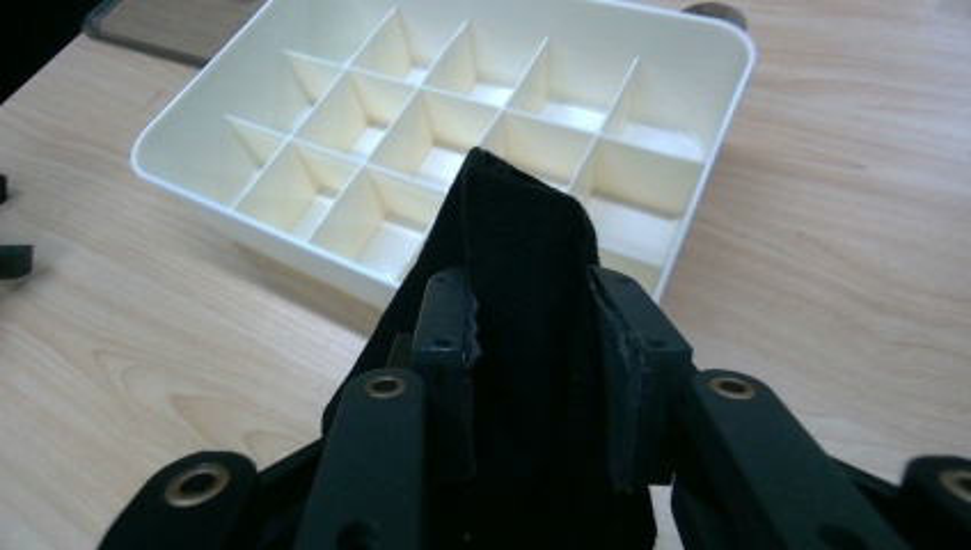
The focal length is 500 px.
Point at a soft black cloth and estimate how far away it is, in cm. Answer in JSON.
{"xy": [537, 500], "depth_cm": 8.7}
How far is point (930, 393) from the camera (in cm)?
23.0
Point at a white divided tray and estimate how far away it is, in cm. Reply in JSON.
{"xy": [314, 136], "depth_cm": 31.8}
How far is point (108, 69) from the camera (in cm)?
44.8
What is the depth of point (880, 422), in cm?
22.7
